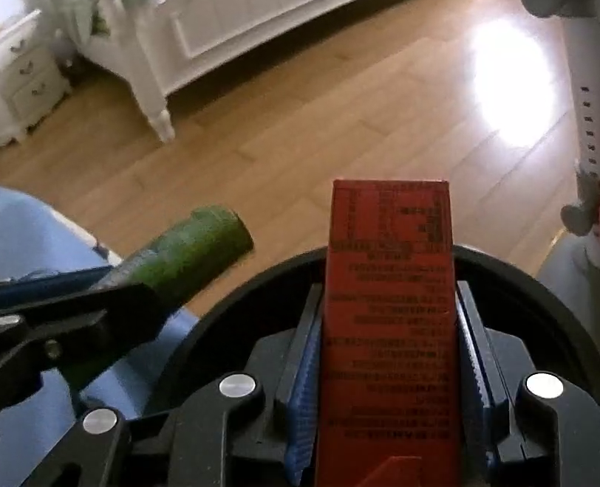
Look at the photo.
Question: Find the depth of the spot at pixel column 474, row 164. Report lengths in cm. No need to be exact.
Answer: Roughly 101 cm.

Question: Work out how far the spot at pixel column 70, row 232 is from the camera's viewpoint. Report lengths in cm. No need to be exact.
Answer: 30 cm.

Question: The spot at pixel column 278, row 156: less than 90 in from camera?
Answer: yes

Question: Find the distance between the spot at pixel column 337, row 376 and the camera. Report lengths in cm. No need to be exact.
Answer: Close to 10 cm.

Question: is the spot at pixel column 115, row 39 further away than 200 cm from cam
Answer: no

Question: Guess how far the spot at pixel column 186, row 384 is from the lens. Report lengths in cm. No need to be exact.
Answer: I'd estimate 29 cm.

